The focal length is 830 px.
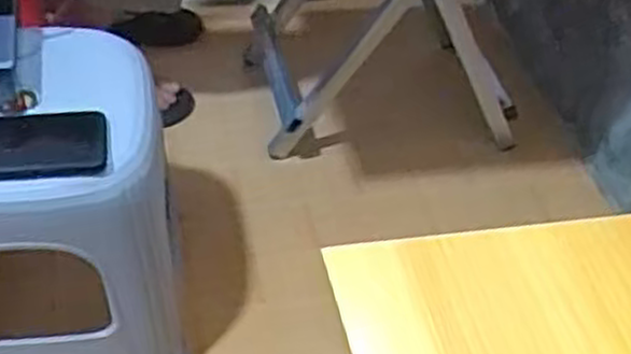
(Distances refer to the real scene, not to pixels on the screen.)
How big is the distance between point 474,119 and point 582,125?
0.161 metres

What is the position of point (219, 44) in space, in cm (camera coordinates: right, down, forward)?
(-16.2, -22.2, 139.8)

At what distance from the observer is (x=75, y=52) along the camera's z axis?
0.855m

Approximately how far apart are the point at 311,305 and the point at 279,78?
1.590 feet

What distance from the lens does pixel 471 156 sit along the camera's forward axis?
130.8 centimetres

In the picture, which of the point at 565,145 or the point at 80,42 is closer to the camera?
the point at 80,42

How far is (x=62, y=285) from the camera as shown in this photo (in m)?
1.005

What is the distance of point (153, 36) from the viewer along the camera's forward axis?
1.416 metres

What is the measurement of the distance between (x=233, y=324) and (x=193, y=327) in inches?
1.88

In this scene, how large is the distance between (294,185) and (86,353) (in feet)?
1.387

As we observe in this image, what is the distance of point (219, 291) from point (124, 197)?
31.3cm

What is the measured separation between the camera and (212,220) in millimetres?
1112

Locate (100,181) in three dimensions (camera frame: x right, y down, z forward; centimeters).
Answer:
(-18.9, 0.4, 72.8)

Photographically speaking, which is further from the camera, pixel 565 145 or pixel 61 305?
pixel 565 145

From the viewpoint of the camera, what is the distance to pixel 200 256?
3.495ft

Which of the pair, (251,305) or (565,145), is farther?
(565,145)

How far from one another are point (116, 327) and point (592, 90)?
794 millimetres

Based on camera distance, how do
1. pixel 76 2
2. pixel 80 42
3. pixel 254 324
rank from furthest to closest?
pixel 76 2
pixel 254 324
pixel 80 42

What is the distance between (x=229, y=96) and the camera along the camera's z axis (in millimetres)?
1296

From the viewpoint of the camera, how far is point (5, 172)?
708 mm

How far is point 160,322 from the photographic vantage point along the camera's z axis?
2.823ft

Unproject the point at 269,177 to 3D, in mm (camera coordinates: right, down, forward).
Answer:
(-65, 0, 1185)

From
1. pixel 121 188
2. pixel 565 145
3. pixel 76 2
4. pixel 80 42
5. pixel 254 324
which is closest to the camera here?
pixel 121 188
